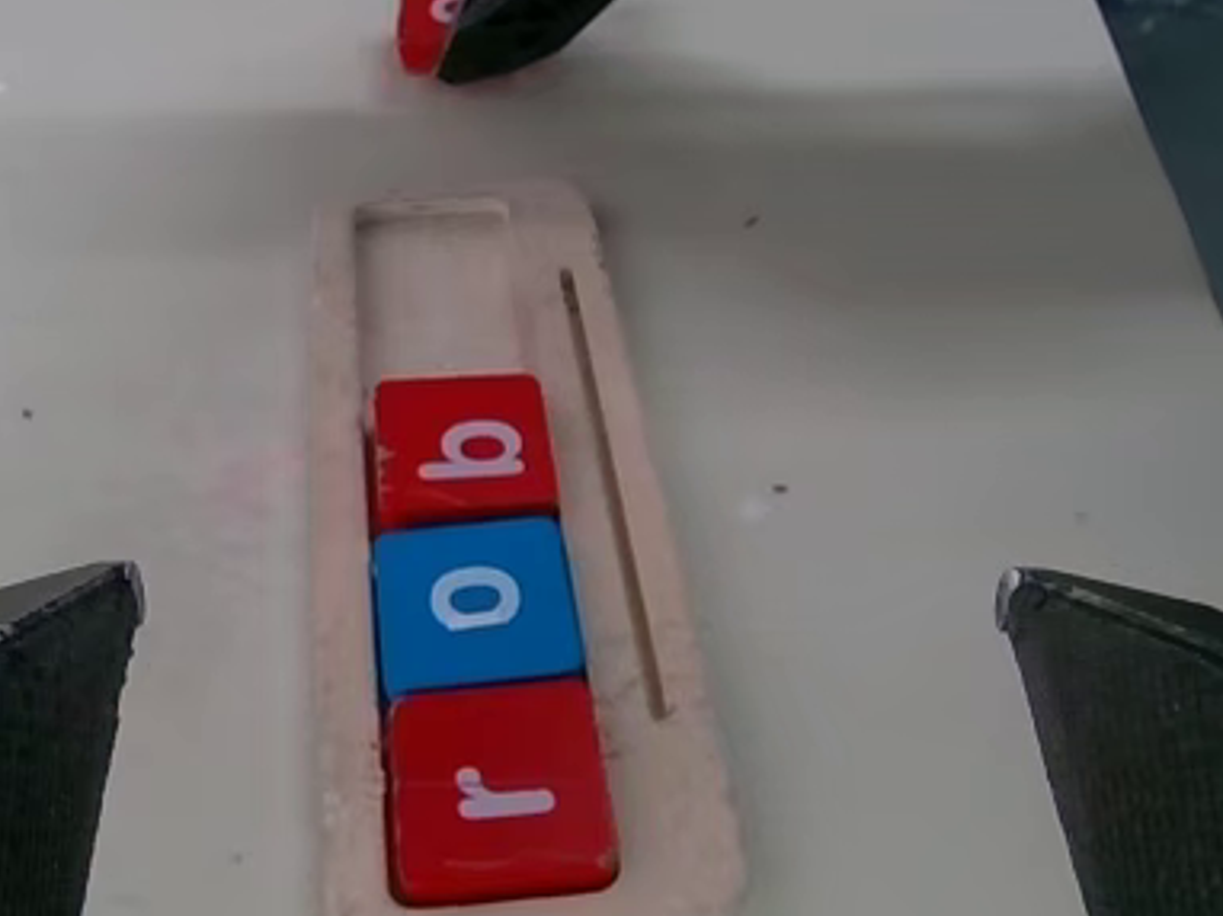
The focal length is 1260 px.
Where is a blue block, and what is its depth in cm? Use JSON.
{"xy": [475, 606], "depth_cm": 19.8}
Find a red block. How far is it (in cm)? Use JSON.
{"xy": [497, 779], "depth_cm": 17.9}
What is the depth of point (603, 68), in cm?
30.7
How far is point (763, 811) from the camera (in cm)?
18.5
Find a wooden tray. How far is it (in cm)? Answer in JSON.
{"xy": [491, 283], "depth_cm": 25.3}
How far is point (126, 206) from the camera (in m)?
0.28
